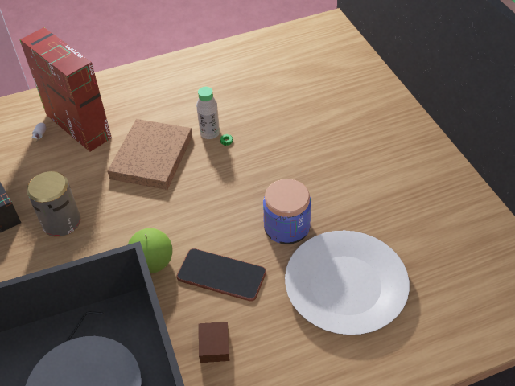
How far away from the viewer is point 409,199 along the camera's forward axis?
1.315m

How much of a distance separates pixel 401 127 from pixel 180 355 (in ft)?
2.245

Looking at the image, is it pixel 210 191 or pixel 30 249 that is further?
pixel 210 191

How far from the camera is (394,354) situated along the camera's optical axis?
1.101 metres

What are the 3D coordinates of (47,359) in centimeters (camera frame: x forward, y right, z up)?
(108.9, -33.8, -26.9)

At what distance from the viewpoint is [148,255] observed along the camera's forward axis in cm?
116.6

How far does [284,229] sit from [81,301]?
14.74 inches

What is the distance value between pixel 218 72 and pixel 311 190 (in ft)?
1.381

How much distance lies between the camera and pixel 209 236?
1.268 meters

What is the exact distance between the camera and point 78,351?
1.103 meters

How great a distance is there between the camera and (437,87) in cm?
140.2

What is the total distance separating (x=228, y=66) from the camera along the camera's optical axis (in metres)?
1.597

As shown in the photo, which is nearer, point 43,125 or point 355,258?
point 355,258

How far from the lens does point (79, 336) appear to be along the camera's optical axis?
1135 millimetres

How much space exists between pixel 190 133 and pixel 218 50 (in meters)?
0.310

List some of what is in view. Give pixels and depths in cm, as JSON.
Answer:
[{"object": "plate", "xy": [347, 282], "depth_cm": 118.9}, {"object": "bottle", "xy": [208, 113], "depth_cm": 138.4}]

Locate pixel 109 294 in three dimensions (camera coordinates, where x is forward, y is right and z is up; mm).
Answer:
(1174, -258, -177)
